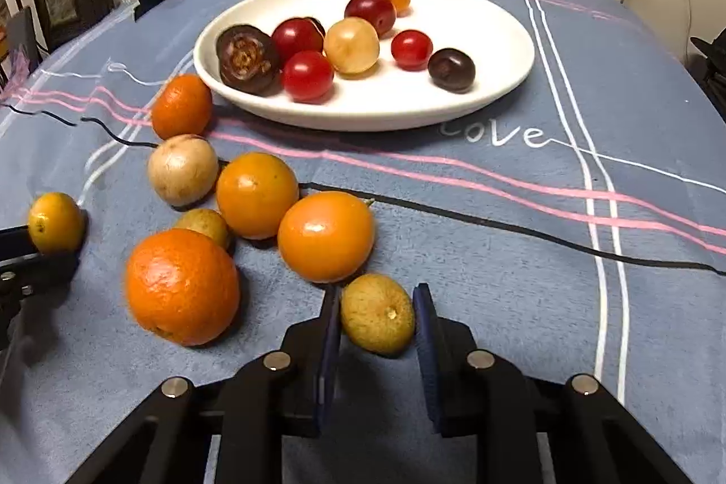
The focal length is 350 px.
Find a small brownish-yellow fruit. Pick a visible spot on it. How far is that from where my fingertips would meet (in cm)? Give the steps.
Where the fingertips would meet: pixel (382, 302), depth ~ 12.9 cm
Small brownish-yellow fruit: pixel (377, 314), depth ~ 10.8 cm
Forward = object depth - fingertip depth = 10.8 - 12.9 = -2.1 cm
Right of the fingertips ~ -0.2 cm
Down from the fingertips ~ -0.2 cm
Total distance = sqrt(forward**2 + right**2 + down**2) = sqrt((-2.1)**2 + (-0.2)**2 + (-0.2)**2) = 2.1 cm
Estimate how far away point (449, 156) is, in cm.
17.7
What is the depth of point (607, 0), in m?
0.390
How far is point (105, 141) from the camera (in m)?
0.195
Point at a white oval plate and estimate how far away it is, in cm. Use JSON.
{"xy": [497, 25], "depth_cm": 25.3}
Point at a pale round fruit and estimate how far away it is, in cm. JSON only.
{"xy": [183, 170], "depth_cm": 15.2}
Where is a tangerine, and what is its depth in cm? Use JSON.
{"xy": [181, 105], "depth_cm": 17.4}
